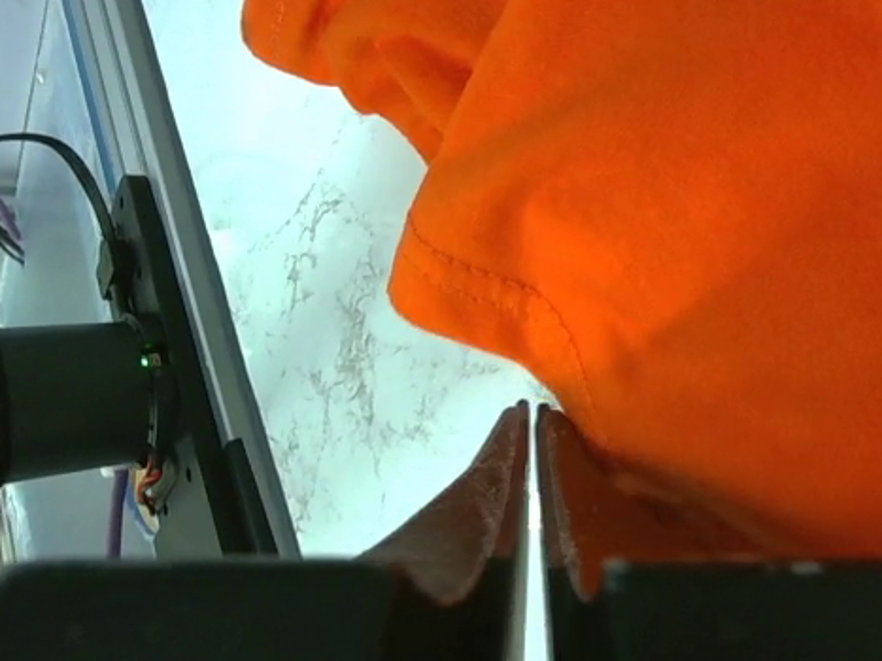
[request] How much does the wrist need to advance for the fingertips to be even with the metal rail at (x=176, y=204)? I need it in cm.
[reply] 17.4cm
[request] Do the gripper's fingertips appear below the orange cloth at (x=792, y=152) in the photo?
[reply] yes
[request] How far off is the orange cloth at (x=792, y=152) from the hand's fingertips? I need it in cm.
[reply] 7.5cm
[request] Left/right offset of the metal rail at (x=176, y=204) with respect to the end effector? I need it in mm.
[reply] 161mm to the left
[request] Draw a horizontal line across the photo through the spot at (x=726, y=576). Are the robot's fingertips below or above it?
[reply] above
